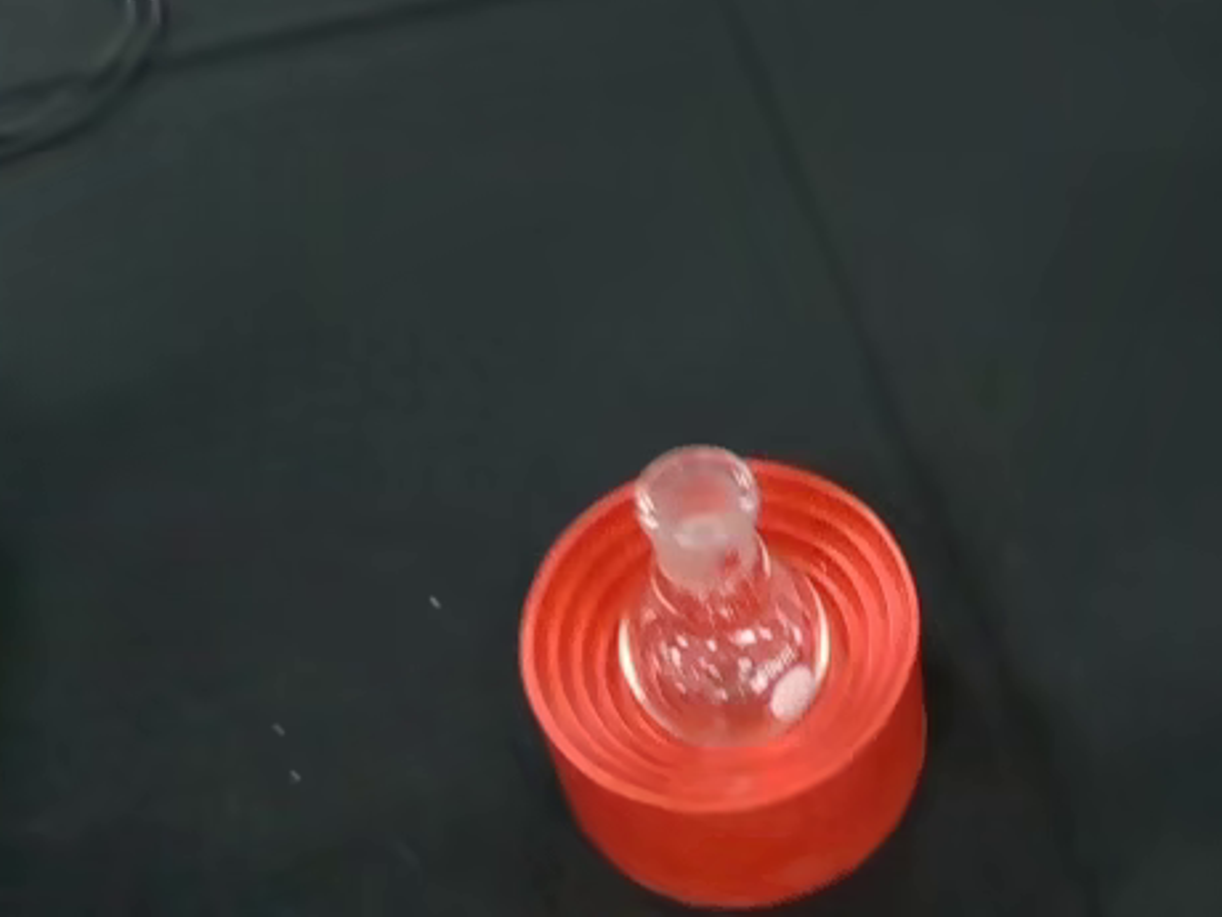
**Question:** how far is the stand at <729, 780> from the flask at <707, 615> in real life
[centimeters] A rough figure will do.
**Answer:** 4 cm

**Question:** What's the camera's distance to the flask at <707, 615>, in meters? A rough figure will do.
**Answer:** 0.36 m

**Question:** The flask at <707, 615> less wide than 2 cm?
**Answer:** No

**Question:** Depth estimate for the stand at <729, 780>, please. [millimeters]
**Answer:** 359 mm

